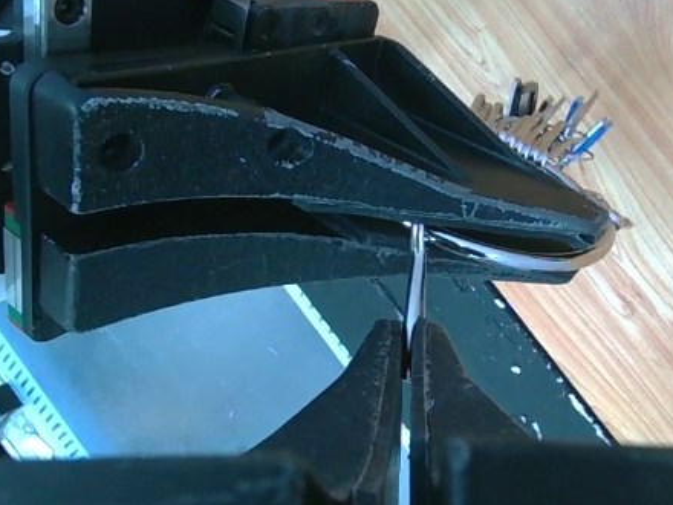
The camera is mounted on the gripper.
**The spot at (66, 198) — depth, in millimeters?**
approximately 119 millimeters

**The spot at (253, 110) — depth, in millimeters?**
approximately 129 millimeters

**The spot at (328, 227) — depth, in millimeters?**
approximately 149 millimeters

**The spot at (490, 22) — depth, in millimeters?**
approximately 354 millimeters

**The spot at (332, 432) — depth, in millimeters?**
approximately 82 millimeters

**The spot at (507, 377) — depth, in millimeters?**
approximately 406 millimeters

